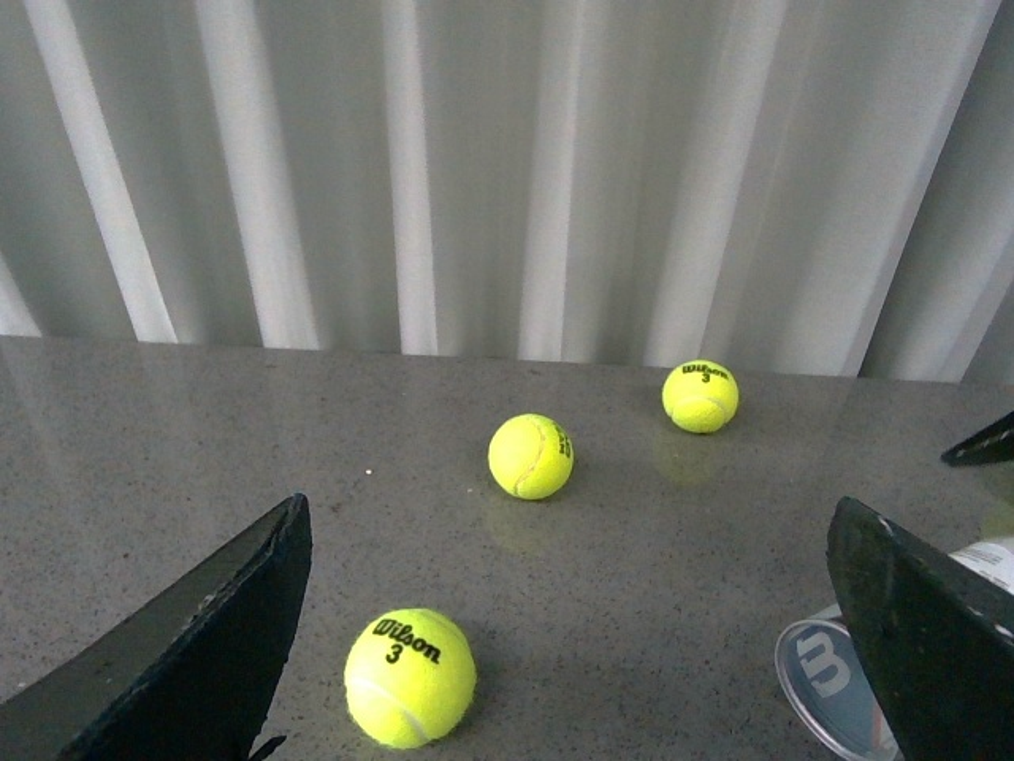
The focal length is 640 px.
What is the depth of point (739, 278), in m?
0.660
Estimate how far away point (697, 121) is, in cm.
58.5
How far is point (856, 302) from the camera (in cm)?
65.8
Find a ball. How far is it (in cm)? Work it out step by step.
Position in the image: (409, 666)
Edge pixels: (363, 631), (455, 723)
Apparent size = sqrt((455 - 363)^2 + (723 - 631)^2) = 130 px
Physical size ≈ 6.5 cm
Depth = focal length * physical size / apparent size = 640 * 6.5 / 130 = 32.0 cm
